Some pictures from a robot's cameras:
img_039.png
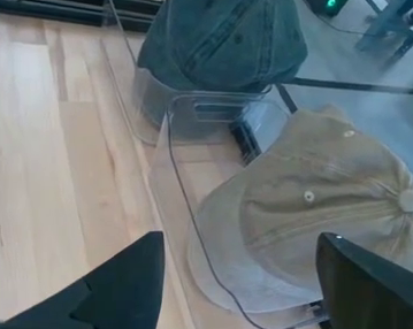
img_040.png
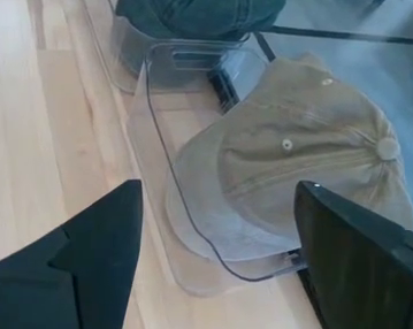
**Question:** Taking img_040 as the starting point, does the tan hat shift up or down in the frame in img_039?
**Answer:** Down

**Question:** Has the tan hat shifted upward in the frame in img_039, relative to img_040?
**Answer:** No

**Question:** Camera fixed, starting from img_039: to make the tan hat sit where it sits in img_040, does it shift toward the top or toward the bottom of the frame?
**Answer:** Toward the top

